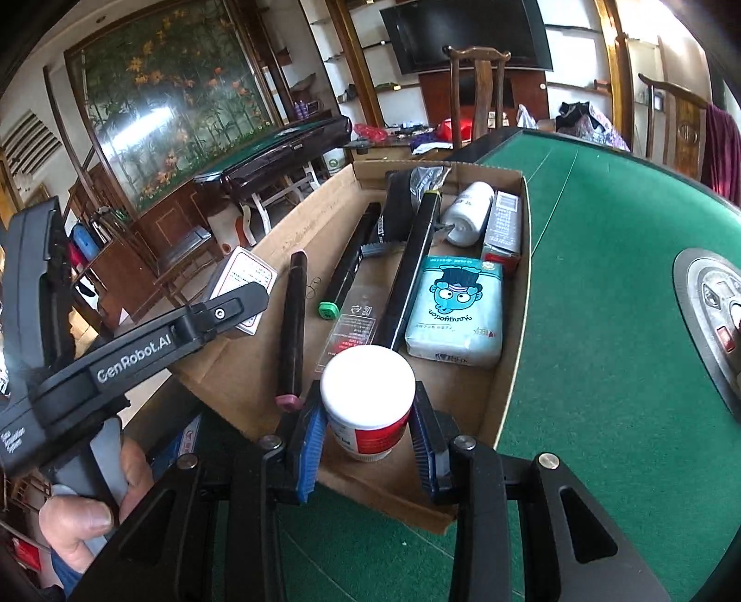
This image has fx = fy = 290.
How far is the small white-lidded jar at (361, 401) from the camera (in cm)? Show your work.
Physical span ≈ 3.2 cm
Endpoints: (320, 390), (409, 414)
Span in the image = √((409 − 320)² + (414 − 390)²) = 92 px
Distance = focal length × physical span ÷ span in the image = 290 × 3.2 ÷ 92 = 10.1 cm
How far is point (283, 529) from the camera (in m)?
0.117
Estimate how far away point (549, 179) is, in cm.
29.3
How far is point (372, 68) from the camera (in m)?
1.919
